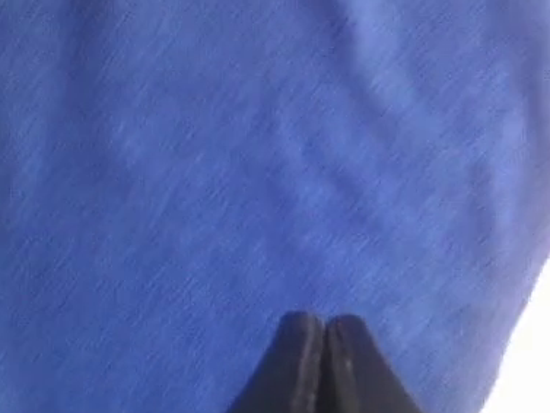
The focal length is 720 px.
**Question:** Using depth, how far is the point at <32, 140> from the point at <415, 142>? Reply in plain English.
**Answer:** My estimate is 10.9 centimeters.

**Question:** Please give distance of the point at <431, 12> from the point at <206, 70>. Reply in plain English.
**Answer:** My estimate is 7.2 centimeters.

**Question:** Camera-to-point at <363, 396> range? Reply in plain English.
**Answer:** Approximately 9.0 centimeters.

